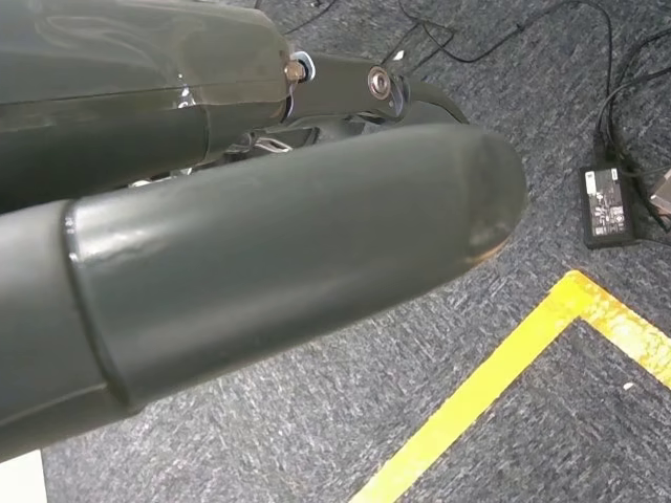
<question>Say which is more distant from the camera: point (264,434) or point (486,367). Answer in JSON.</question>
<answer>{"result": "point (264,434)"}</answer>
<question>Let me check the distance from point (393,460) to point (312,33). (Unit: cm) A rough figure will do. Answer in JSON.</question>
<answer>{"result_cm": 100}</answer>
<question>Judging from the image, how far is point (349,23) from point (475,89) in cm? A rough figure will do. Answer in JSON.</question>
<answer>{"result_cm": 43}</answer>
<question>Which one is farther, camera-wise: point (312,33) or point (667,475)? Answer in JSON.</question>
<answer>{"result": "point (312,33)"}</answer>
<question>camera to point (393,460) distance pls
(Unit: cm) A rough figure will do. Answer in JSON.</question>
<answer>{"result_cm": 66}</answer>
